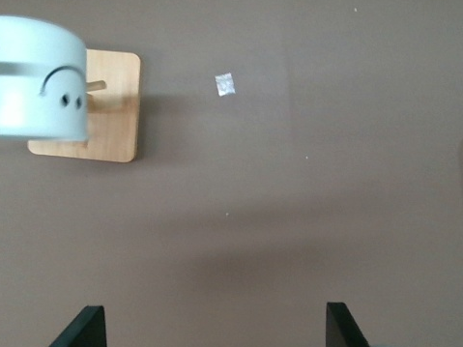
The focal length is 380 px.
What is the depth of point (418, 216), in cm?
56.2
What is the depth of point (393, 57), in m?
0.541
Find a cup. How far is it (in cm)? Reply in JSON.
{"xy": [22, 90], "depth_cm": 25.9}
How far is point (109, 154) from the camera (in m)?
0.554
